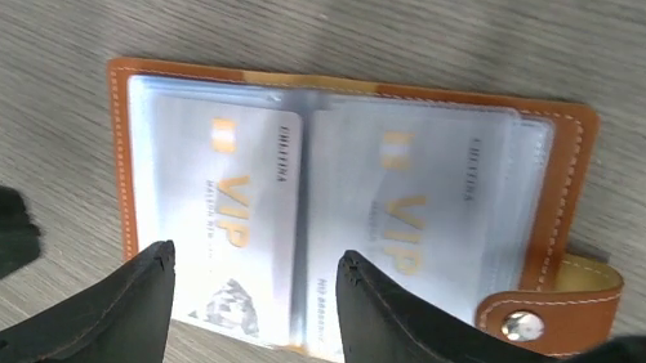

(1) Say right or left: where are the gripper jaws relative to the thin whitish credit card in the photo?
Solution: right
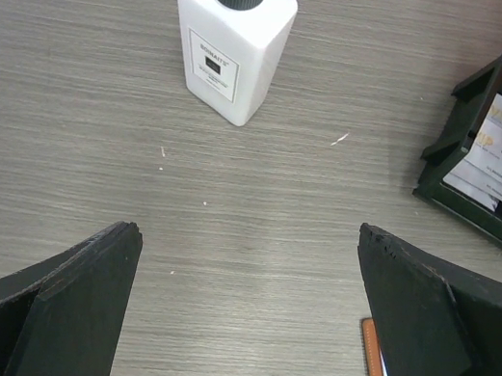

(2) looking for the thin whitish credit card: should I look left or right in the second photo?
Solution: right
